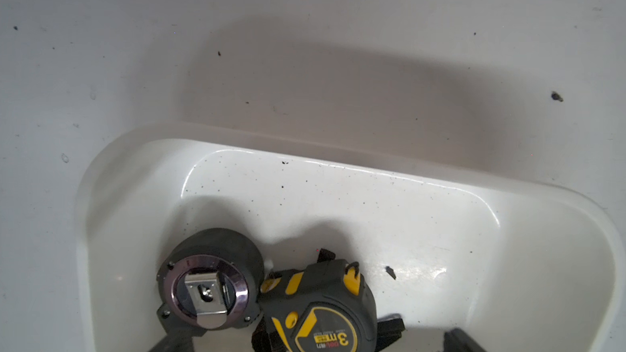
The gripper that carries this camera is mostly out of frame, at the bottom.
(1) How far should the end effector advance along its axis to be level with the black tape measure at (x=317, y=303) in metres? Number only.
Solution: 0.042
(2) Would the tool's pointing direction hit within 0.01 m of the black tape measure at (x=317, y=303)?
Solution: No
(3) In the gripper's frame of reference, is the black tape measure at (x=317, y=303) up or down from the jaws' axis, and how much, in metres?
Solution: down 0.031
